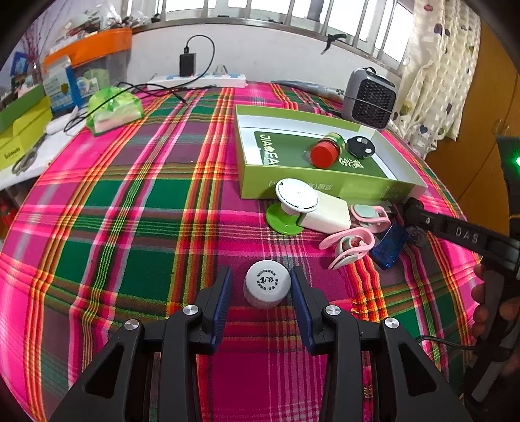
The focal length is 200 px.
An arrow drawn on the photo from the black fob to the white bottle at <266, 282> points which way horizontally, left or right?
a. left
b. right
a

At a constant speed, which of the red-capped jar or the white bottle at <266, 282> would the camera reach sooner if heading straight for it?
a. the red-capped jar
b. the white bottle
b

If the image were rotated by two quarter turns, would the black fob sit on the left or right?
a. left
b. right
a

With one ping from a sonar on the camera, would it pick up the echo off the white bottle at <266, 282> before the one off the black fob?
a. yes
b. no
a

